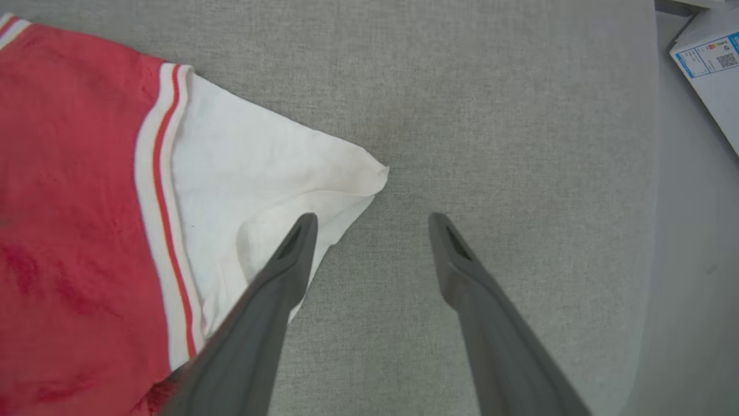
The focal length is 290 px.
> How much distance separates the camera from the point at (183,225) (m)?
0.152
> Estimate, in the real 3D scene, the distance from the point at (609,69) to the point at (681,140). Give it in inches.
24.8
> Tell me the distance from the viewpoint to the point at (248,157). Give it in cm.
15.3
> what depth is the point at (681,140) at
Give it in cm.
57.4
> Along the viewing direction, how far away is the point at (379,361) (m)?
0.179
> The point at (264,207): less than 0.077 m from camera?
Nope.
